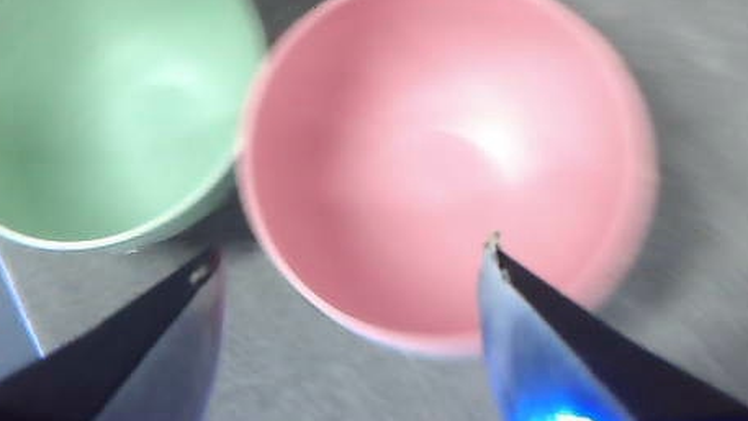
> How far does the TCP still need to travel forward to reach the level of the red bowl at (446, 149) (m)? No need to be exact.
0.20m.
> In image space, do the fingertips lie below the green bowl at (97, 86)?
Yep.
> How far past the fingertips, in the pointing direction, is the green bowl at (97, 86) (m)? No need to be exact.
0.26m.
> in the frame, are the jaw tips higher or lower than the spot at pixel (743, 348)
Higher.
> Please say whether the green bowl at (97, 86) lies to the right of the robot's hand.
Nope.
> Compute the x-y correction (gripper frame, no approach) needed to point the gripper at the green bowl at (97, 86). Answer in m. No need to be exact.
Left: 0.14m, down: 0.05m.
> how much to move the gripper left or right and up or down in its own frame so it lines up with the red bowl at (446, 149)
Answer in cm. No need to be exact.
Right: 4cm, down: 7cm.
